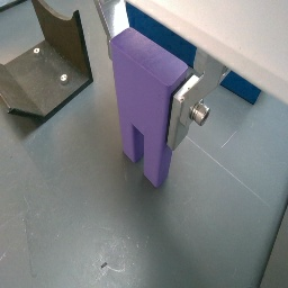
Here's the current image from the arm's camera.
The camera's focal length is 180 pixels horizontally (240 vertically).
Query: How far off is the dark notched fixture at (46, 62) from whoever took this picture (cm)? Round it. Digits only.
Result: 26
Query: Order the point at (48, 234) and the point at (133, 70) by distance to the camera: which is closest?
Result: point at (133, 70)
Query: Estimate how far from the lens the point at (227, 276) is. Answer in cm. Round it. Digits only.
Result: 14
Query: Not the pixel distance, the real one: how far is the point at (66, 190) from the dark notched fixture at (46, 62) (cm)? Round it. Digits only.
Result: 17
Query: What's the distance from my viewpoint to the point at (66, 190) (cm)? Round it. Digits only.
Result: 18
Query: Of the point at (52, 158) and the point at (192, 117), which sits deeper in the scene?
Result: point at (52, 158)
Query: Estimate the distance between the camera and the point at (271, 78). Answer in cm. Round it. Digits only.
Result: 6
Query: How far apart are the point at (227, 276) and the point at (52, 158) in real space, point to point (cm)? Round it. Digits only.
Result: 19
